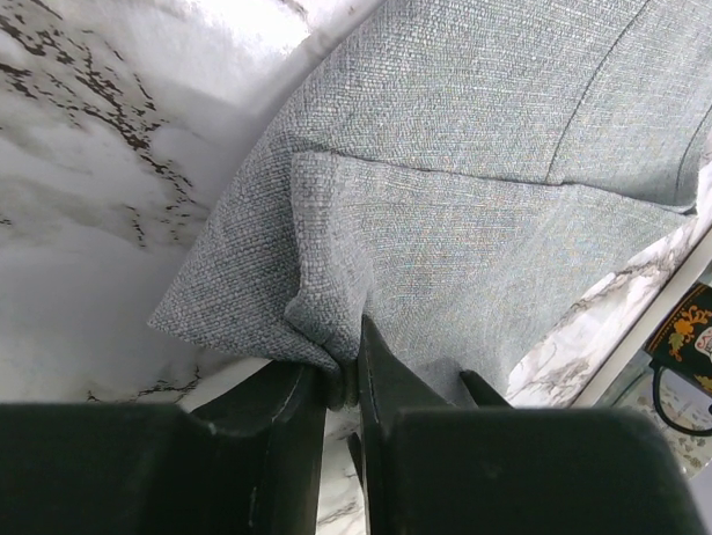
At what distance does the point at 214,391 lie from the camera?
147 mm

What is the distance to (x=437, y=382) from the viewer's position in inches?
8.53

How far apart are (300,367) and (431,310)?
97 mm

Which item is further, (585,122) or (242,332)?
(585,122)

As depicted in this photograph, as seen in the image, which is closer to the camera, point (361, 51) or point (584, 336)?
point (361, 51)

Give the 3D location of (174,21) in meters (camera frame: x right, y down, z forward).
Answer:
(-0.034, -0.046, 0.085)

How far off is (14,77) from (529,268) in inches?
8.20

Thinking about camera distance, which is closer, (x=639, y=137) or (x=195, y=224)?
(x=195, y=224)

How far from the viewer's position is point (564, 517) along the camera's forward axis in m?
0.03

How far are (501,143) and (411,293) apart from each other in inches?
2.51

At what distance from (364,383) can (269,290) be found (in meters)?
0.04

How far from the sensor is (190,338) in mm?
115

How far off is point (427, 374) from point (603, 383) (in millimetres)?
350

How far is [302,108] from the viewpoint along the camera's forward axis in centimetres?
10.8

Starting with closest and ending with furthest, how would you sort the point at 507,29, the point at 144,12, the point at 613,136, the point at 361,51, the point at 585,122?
the point at 144,12
the point at 361,51
the point at 507,29
the point at 585,122
the point at 613,136

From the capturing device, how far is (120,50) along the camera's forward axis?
0.272 ft

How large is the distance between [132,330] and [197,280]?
2.2 cm

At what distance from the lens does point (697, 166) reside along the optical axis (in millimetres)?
270

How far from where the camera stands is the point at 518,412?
3.4 centimetres

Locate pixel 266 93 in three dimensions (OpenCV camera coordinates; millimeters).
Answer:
(-20, -40, 103)

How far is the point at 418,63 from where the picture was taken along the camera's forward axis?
4.75 inches

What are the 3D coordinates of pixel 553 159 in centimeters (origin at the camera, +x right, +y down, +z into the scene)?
(8.2, -4.5, 18.6)

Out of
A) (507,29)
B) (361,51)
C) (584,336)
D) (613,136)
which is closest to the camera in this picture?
(361,51)
